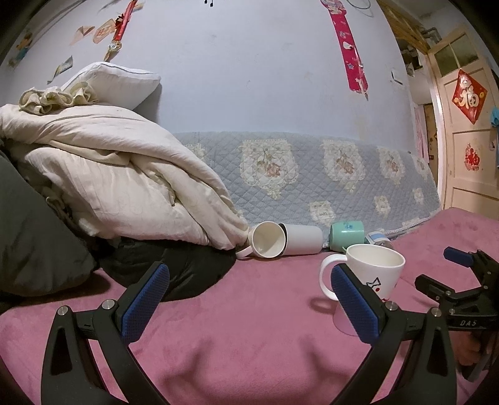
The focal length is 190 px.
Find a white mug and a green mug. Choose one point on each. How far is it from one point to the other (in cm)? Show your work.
White mug: pixel (267, 236), depth ≈ 43.3 cm
Green mug: pixel (345, 234), depth ≈ 45.2 cm
Offset across the image ≈ 21.0 cm
Depth offset = 45.2 − 43.3 = 1.9 cm
Total distance = √(offset across the image² + depth offset²) = √(21.0² + 1.9²) = 21.1 cm
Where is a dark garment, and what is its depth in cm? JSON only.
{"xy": [195, 266], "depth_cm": 29.5}
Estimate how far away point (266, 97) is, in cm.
65.6
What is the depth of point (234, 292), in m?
0.290
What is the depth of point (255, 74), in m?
0.632
